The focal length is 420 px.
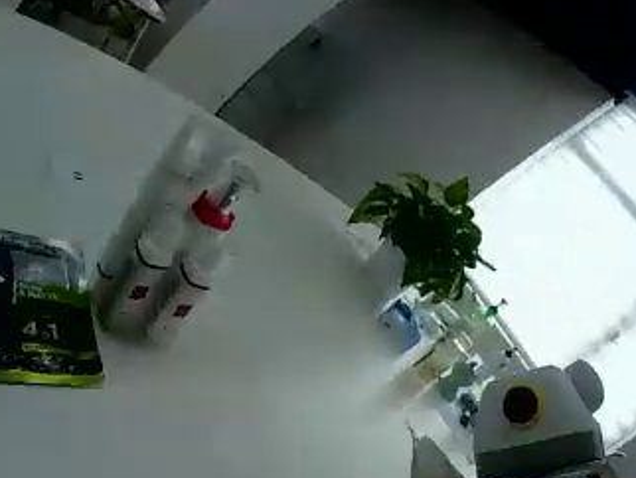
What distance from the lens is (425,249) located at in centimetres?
104.0

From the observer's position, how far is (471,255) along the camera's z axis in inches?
42.13

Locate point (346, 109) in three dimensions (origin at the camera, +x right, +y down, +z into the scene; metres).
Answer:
(0.177, -1.003, 3.114)

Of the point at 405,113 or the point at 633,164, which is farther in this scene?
the point at 405,113

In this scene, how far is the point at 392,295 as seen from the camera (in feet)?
3.54

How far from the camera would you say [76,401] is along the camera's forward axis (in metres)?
0.25

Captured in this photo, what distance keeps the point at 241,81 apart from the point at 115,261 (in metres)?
2.78

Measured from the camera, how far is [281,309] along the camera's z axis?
0.62m

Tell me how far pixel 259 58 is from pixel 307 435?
2.79 metres

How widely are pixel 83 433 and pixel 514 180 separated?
8.627 feet

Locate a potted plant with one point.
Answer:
(427, 232)

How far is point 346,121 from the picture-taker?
3083 mm

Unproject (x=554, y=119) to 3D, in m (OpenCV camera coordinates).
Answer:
(1.454, -0.880, 2.362)

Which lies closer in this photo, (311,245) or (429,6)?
(311,245)

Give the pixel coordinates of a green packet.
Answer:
(32, 330)

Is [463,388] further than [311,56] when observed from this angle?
No

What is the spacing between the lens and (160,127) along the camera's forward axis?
30.68 inches

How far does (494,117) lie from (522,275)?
1096 millimetres

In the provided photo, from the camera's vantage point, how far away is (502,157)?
8.081ft
